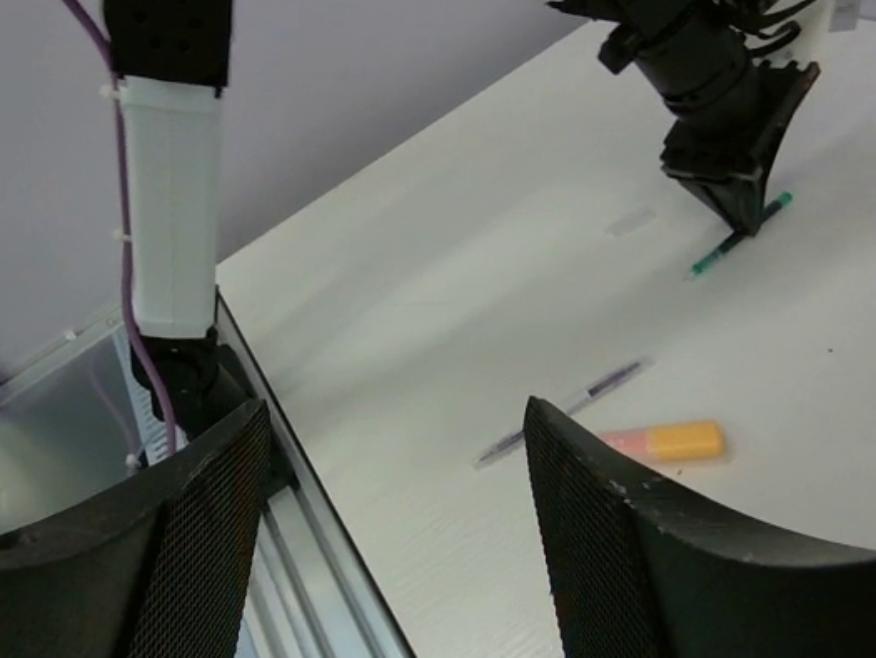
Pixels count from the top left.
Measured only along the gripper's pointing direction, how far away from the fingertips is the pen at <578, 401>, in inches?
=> 7.3 inches
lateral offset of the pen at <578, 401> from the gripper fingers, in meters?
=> 0.132 meters right
